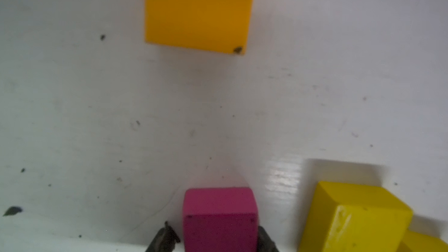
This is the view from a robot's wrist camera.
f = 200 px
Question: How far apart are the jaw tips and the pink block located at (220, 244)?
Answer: 0.7 inches

